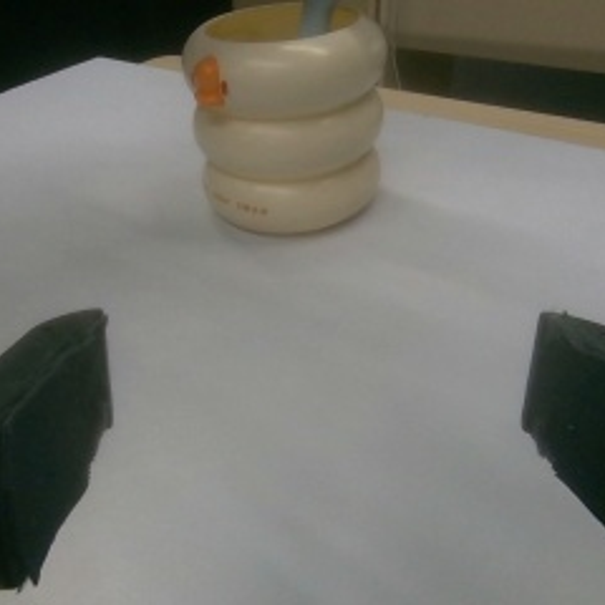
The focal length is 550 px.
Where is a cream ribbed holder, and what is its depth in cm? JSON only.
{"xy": [288, 119], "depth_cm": 26.0}
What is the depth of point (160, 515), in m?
0.18
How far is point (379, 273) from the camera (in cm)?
27.4
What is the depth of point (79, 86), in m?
0.53
